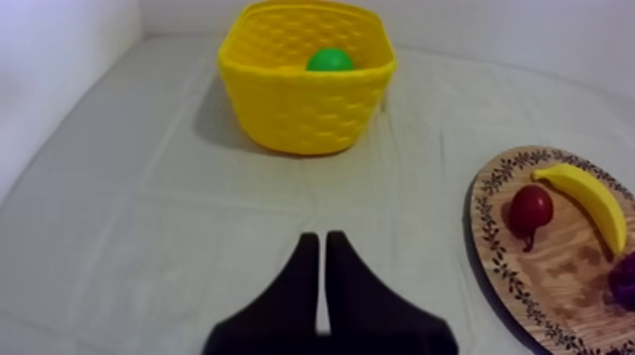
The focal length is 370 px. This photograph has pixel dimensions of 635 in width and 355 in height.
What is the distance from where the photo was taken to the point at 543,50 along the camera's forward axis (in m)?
0.634

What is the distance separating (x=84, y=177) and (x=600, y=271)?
24.81 inches

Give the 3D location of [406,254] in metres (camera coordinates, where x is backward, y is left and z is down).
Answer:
(-0.339, -0.086, 0.071)

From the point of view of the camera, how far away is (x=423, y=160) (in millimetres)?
440

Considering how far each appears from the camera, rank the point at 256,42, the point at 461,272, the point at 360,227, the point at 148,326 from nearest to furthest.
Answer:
the point at 148,326
the point at 461,272
the point at 360,227
the point at 256,42

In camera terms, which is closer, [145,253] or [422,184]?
[145,253]

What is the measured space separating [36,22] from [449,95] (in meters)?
0.659

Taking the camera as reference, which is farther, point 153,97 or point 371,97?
point 153,97

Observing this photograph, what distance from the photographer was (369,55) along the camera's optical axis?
1.558 ft

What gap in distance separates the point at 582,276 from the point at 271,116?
1.263 feet

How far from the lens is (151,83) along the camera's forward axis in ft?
1.821

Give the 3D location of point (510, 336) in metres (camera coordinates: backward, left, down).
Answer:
(-0.270, -0.173, 0.140)

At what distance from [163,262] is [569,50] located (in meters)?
0.840

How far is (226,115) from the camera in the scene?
489mm

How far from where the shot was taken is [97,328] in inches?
10.27

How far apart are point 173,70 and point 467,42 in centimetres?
56.8

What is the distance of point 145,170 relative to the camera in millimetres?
408

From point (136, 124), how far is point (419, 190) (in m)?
0.391

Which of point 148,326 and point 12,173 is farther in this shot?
point 12,173

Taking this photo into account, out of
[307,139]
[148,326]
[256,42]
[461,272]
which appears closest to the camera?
[148,326]

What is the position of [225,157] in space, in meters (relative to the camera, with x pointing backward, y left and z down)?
(-0.431, 0.110, -0.028)

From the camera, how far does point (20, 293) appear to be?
27.1 cm

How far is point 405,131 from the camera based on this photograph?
1.587 ft
